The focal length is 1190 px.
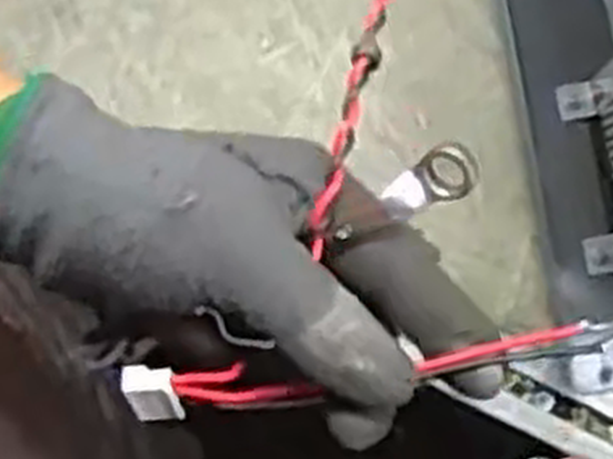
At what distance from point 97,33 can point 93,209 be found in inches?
11.37

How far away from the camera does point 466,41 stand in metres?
0.611

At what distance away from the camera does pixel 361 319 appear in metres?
0.330

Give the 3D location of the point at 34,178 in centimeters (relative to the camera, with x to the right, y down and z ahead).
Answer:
(-7.8, -1.5, 33.6)

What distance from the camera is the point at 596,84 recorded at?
58.9cm

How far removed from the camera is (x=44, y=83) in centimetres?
34.1

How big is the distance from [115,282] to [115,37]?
294mm

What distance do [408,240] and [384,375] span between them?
0.042 metres

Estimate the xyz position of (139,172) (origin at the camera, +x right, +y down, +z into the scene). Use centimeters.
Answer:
(-4.7, -1.6, 33.1)

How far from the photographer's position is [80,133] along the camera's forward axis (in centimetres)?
33.8

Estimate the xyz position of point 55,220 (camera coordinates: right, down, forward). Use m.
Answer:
(-0.072, -0.003, 0.340)

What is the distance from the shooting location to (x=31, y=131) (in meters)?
0.334

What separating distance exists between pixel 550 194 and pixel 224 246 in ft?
1.054

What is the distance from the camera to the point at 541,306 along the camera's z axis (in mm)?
603

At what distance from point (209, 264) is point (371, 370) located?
5.4 cm

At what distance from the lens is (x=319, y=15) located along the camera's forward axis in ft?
1.989

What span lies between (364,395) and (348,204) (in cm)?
5.6

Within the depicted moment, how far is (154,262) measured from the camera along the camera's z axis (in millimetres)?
324
